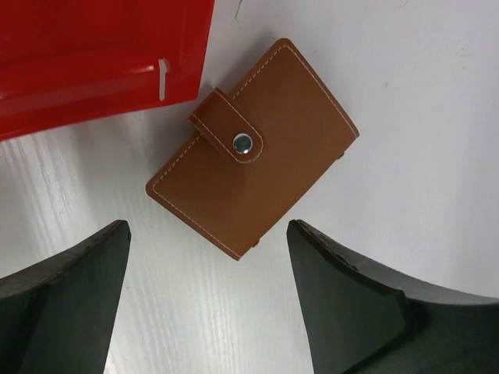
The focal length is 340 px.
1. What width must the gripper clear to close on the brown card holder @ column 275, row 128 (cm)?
10.4 centimetres
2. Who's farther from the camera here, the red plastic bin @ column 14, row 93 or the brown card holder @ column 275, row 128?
the brown card holder
